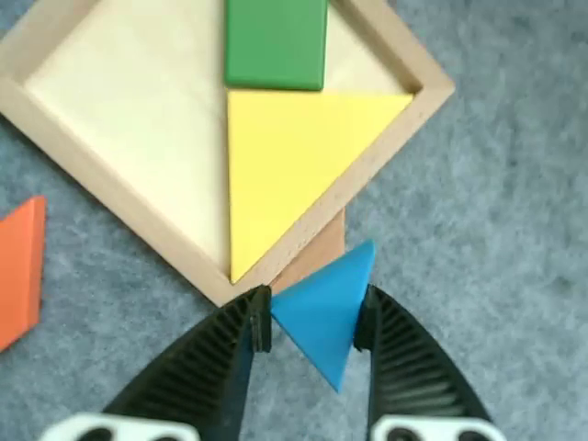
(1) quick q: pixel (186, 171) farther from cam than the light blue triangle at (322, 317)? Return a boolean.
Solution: true
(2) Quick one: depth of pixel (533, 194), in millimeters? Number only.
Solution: 176
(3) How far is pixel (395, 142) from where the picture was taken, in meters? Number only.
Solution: 0.157
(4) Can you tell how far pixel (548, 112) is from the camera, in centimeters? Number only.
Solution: 17.2
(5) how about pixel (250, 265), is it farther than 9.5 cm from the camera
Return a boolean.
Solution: true
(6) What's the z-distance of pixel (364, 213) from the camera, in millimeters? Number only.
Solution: 168
